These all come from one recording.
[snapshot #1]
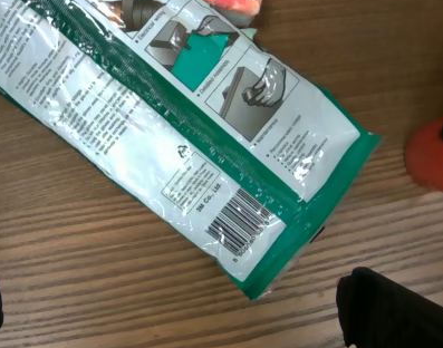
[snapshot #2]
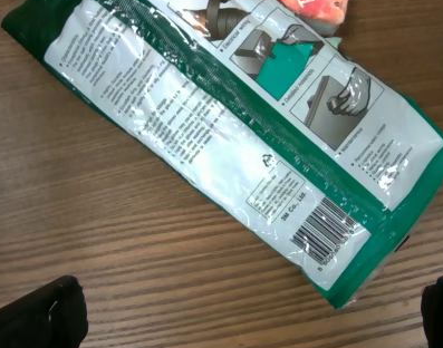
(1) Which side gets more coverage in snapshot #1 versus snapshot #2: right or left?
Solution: Right
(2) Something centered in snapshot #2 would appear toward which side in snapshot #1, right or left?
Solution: Left
